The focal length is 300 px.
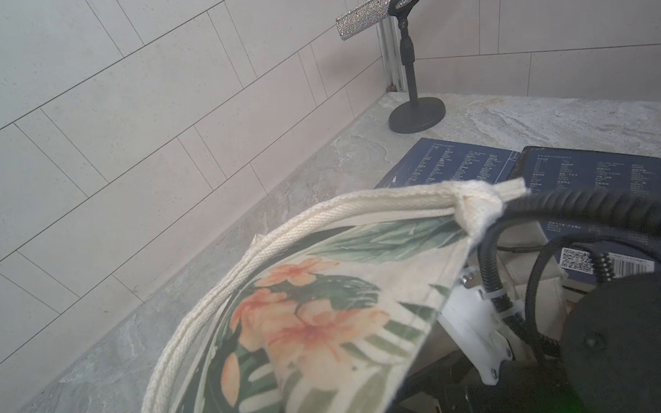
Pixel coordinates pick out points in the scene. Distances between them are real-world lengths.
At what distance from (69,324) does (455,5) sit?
0.931m

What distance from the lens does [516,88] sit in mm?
660

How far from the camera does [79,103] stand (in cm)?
42.8

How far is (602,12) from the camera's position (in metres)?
0.517

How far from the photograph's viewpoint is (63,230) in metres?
0.451

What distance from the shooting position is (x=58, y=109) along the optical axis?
0.414 metres

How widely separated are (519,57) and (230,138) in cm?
58.8

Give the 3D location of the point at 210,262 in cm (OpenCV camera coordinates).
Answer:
(-23.3, 10.2, 55.9)

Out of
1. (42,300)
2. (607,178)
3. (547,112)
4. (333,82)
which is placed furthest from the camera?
(333,82)

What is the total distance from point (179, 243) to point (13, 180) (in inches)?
10.16

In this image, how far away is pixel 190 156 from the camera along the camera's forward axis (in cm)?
55.2

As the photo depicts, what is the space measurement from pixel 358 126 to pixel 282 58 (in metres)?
0.228

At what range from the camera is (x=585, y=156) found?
401mm

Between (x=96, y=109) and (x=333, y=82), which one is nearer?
(x=96, y=109)

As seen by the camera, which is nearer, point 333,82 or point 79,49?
point 79,49

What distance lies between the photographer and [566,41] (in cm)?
56.4

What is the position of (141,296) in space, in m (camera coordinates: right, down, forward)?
(-0.370, 0.165, 0.555)

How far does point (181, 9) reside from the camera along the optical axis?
1.589ft

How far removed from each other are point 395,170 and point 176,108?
1.296 ft

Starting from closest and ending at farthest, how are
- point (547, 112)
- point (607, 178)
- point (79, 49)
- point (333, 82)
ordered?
point (607, 178) < point (79, 49) < point (547, 112) < point (333, 82)

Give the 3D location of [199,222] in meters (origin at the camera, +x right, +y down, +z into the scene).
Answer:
(-0.270, 0.032, 0.595)

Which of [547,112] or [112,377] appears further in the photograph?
[547,112]

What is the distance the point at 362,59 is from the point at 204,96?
41.1 centimetres
